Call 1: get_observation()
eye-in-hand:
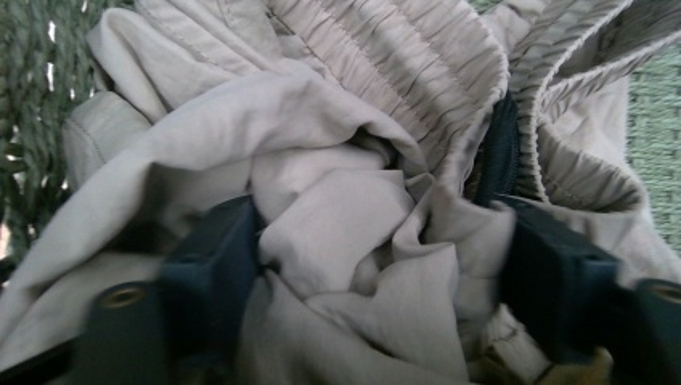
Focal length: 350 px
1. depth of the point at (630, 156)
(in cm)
18.0 cm
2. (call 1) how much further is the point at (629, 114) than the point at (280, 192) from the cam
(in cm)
8.0 cm
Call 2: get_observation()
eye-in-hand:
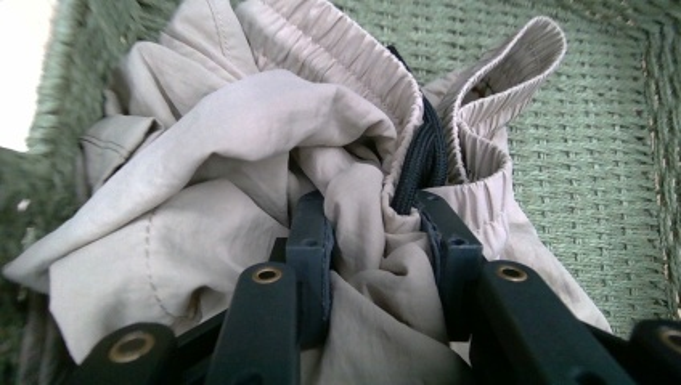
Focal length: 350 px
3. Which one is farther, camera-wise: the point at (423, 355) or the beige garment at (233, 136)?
the beige garment at (233, 136)
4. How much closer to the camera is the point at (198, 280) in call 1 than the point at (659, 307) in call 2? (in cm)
20.5 cm
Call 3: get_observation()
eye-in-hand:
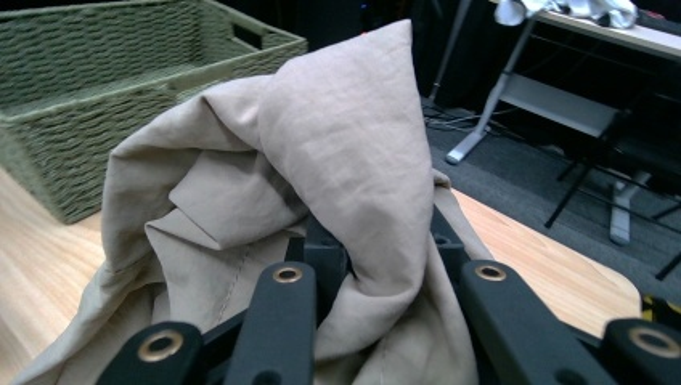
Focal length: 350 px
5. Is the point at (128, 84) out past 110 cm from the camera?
nope
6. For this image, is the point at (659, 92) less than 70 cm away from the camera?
nope
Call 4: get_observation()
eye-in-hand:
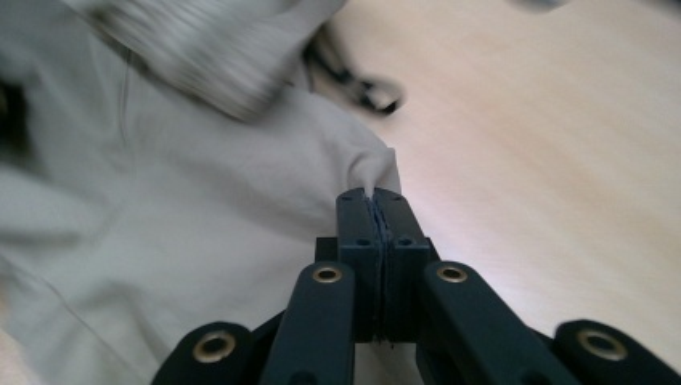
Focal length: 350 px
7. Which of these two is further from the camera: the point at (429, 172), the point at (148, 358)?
the point at (429, 172)
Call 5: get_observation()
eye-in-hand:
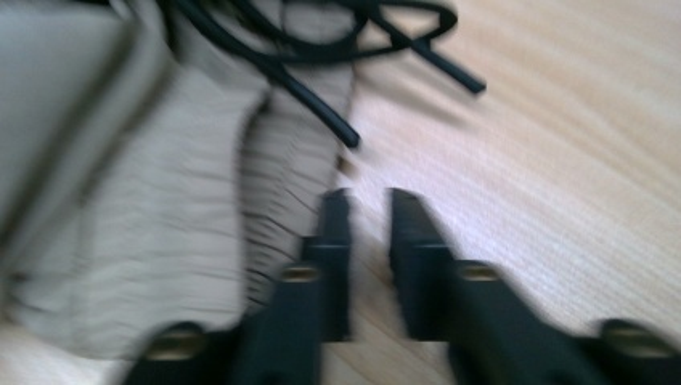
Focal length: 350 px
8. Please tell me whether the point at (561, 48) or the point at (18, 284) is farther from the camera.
the point at (561, 48)
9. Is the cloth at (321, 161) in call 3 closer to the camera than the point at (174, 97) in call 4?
yep
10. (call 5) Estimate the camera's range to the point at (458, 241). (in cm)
12.1 cm
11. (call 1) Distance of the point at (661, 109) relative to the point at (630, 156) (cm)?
2.9 cm
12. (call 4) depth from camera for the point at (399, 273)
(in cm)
8.2 cm
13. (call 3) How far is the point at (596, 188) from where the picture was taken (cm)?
178.7 cm
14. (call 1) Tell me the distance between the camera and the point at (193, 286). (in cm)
6.7 cm
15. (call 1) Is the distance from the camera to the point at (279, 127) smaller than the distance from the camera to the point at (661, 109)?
yep
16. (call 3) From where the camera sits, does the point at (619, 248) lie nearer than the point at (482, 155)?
yep
